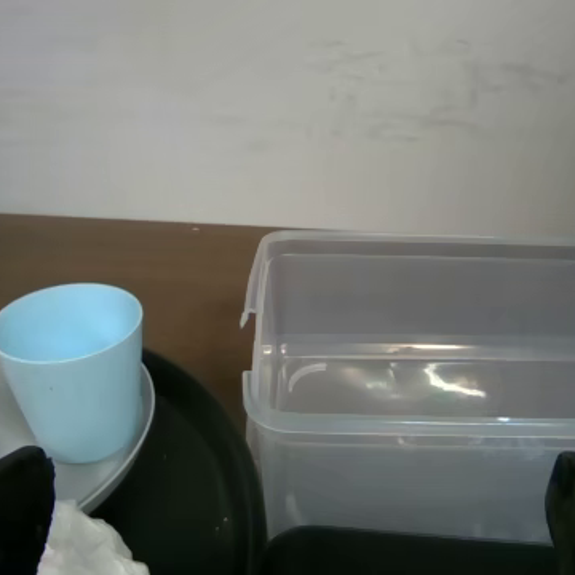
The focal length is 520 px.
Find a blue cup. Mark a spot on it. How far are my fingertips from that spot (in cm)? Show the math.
Where the fingertips would meet: at (296, 476), depth ~ 9.5 cm
Blue cup: at (66, 333), depth ~ 29.9 cm
Forward = object depth - fingertip depth = 29.9 - 9.5 = 20.4 cm
Right of the fingertips ~ -13.4 cm
Down from the fingertips ~ -0.8 cm
Distance = sqrt(forward**2 + right**2 + down**2) = sqrt(20.4**2 + (-13.4)**2 + (-0.8)**2) = 24.4 cm
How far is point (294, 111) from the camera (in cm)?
56.1
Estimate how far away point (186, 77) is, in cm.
55.2
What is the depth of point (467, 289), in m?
0.375
